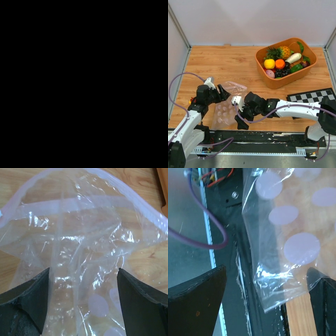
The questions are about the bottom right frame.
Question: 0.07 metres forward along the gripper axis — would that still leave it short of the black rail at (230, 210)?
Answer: yep

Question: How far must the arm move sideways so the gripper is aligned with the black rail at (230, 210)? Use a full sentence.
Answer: To line the gripper up with the black rail at (230, 210), it needs to move 2.8 inches to the left.

